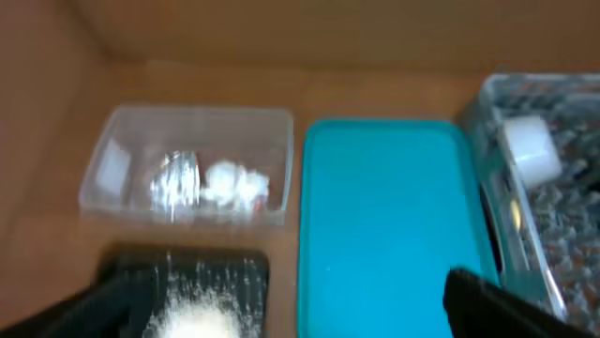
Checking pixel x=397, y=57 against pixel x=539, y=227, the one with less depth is pixel x=539, y=227.
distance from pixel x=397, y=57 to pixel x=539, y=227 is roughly 410 mm
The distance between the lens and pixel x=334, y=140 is 596 mm.
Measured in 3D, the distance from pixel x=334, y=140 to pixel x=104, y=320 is 544 mm.
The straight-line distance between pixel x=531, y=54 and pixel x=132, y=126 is 788 mm.
